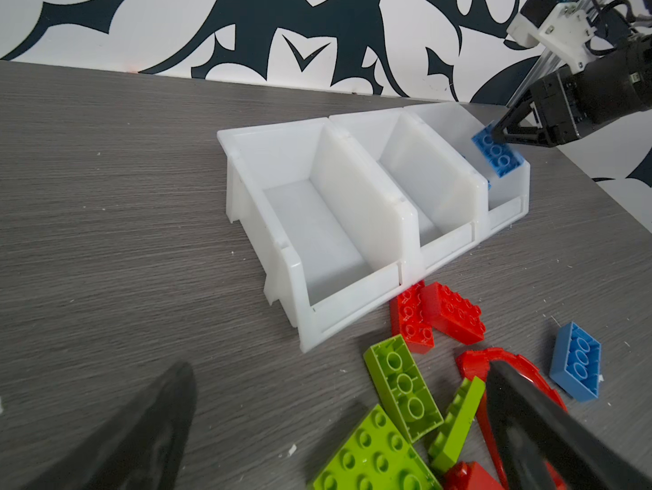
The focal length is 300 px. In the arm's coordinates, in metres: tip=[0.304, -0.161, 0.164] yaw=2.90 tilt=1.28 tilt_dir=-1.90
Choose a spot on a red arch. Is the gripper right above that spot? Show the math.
Red arch: at (477, 361)
Spot straight below the gripper: (269, 467)
Gap right in the picture ≈ 0.173 m
Gap up in the picture ≈ 0.071 m
Picture right, in the arm's axes = (cos(yaw), sin(yaw)) = (cos(2.90), sin(2.90)) = (-0.971, 0.239)
Picture up, in the arm's axes = (-sin(yaw), cos(yaw)) = (-0.239, -0.971)
Move = gap right · picture right + gap up · picture up = 0.173 · (-0.971, 0.239) + 0.071 · (-0.239, -0.971) = (-0.185, -0.028) m
Target = tip + move = (0.304, -0.161) + (-0.185, -0.028) = (0.119, -0.189) m
Length of the move = √((-0.185)² + (-0.028)²) = 0.187 m
Lined up (within 0.02 m)? 0.187 ≥ 0.02, so no
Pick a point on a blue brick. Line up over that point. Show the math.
Blue brick: at (576, 361)
Spot straight below the gripper: (269, 467)
Gap right in the picture ≈ 0.283 m
Gap up in the picture ≈ 0.079 m
Picture right, in the arm's axes = (cos(yaw), sin(yaw)) = (cos(2.90), sin(2.90)) = (-0.971, 0.239)
Picture up, in the arm's axes = (-sin(yaw), cos(yaw)) = (-0.239, -0.971)
Move = gap right · picture right + gap up · picture up = 0.283 · (-0.971, 0.239) + 0.079 · (-0.239, -0.971) = (-0.294, -0.009) m
Target = tip + move = (0.304, -0.161) + (-0.294, -0.009) = (0.010, -0.170) m
Length of the move = √((-0.294)² + (-0.009)²) = 0.294 m
Lined up before moving (within 0.02 m)? 0.294 ≥ 0.02, so no
